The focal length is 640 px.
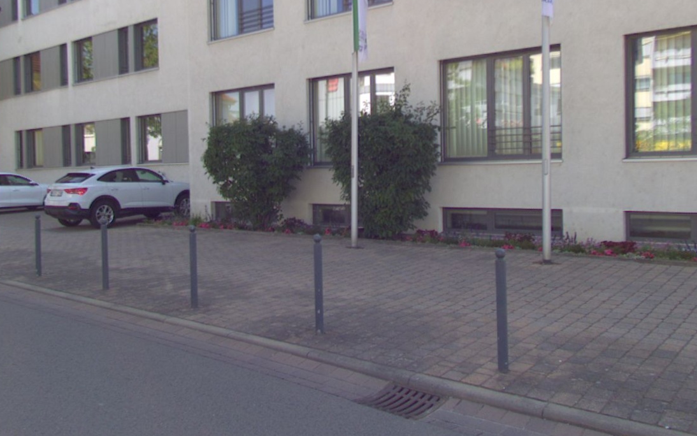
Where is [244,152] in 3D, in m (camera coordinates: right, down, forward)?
(-2.15, -1.31, 13.00)

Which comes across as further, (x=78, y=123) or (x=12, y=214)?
(x=78, y=123)

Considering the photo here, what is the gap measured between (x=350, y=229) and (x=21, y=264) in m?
6.02

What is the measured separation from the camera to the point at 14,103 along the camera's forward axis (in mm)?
27908

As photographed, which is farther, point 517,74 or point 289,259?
point 517,74

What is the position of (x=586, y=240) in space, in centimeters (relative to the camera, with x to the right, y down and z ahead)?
(396, 35, 1093)

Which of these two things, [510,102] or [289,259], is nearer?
[289,259]

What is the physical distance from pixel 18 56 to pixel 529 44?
2457 cm

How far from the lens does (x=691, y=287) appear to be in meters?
7.51

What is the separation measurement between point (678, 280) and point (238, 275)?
18.3ft

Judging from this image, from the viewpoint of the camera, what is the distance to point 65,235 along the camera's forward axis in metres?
15.2

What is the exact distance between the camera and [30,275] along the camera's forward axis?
9.37 metres

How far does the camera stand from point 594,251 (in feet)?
31.5

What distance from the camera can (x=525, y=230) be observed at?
11.7m

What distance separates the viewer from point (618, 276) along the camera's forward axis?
26.6 feet

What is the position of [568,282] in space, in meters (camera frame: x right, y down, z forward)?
(2.67, 0.75, 7.98)

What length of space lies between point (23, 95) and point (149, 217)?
1326 centimetres

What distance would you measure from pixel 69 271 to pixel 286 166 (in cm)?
490

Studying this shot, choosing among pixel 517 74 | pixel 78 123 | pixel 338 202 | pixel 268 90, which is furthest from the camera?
pixel 78 123

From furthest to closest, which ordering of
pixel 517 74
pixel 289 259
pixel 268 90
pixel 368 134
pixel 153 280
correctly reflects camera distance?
1. pixel 268 90
2. pixel 517 74
3. pixel 368 134
4. pixel 289 259
5. pixel 153 280

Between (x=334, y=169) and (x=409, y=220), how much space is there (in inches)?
67.8

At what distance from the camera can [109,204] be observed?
53.2 feet

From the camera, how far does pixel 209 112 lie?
53.6 ft
